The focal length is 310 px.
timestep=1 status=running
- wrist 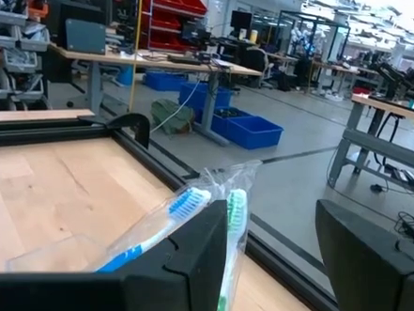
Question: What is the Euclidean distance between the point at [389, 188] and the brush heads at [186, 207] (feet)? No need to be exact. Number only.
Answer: 10

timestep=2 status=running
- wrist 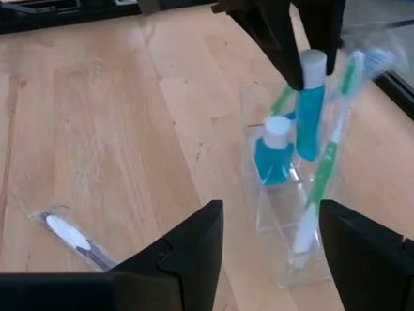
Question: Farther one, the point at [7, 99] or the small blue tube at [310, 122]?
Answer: point at [7, 99]

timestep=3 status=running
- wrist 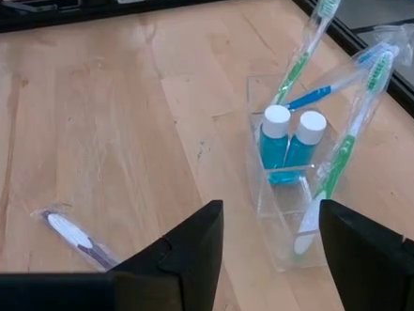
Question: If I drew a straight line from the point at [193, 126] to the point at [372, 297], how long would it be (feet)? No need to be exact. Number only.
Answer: 1

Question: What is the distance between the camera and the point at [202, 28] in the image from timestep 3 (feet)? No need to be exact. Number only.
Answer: 2

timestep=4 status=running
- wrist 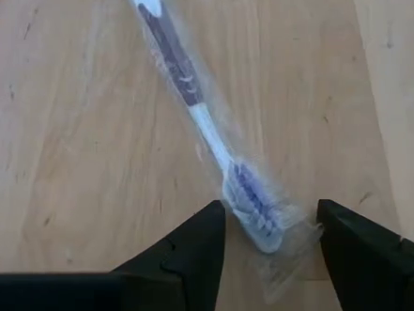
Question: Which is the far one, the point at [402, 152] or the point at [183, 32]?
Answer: point at [183, 32]

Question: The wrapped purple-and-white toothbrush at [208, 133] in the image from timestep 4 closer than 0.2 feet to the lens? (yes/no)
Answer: no

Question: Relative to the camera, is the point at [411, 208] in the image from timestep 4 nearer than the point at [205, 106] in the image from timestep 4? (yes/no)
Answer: yes

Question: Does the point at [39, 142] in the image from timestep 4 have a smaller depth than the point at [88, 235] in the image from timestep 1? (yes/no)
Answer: yes

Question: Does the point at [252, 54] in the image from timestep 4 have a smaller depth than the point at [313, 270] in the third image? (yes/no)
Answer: yes

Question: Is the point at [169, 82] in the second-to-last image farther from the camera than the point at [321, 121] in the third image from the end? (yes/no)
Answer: yes

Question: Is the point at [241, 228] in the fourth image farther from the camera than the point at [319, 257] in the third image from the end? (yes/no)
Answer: no

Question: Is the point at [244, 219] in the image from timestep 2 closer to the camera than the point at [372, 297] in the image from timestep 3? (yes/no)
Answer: no

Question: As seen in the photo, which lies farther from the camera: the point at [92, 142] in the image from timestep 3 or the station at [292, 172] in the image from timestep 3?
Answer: point at [92, 142] in the image from timestep 3

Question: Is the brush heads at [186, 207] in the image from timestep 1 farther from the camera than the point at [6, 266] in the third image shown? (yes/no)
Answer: no

